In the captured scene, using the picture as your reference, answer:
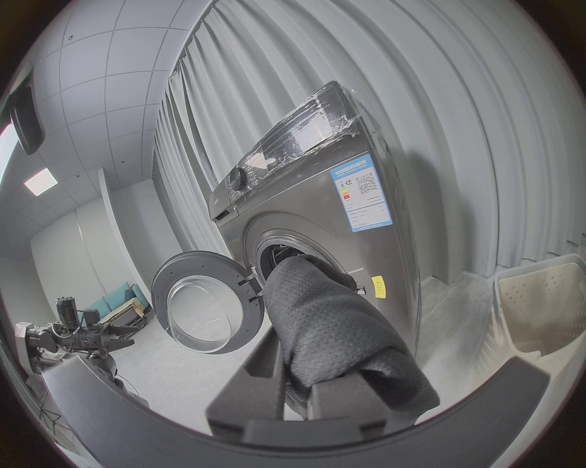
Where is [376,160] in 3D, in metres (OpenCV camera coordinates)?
(0.118, -0.104, 0.198)

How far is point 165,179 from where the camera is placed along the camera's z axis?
2079 millimetres

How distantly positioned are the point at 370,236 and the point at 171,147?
2.34 metres

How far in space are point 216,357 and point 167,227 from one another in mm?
4017

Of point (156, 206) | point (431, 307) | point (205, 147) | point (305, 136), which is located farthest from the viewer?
point (156, 206)

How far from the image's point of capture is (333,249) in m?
0.31

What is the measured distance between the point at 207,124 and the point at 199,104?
0.885ft

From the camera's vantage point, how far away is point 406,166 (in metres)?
0.60

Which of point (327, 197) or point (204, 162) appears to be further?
point (204, 162)

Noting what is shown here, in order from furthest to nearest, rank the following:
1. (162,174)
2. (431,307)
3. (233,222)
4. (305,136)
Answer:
(162,174), (431,307), (233,222), (305,136)

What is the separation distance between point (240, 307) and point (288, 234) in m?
0.37

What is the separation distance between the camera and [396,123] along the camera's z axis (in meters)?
0.54

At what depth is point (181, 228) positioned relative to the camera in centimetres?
235.2

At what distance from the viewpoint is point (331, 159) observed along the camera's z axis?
0.23 metres

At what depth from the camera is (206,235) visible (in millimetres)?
1762

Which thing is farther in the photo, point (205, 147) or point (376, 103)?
point (205, 147)

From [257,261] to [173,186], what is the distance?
2254 millimetres

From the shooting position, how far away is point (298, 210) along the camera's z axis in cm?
31.6

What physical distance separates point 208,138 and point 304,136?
1421mm

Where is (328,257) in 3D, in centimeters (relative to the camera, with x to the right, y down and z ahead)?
(7.4, 5.0, 33.3)

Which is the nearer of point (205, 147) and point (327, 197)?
point (327, 197)

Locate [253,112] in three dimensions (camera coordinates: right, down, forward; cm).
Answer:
(-26.2, -80.3, 87.2)

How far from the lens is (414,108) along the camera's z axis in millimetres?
425
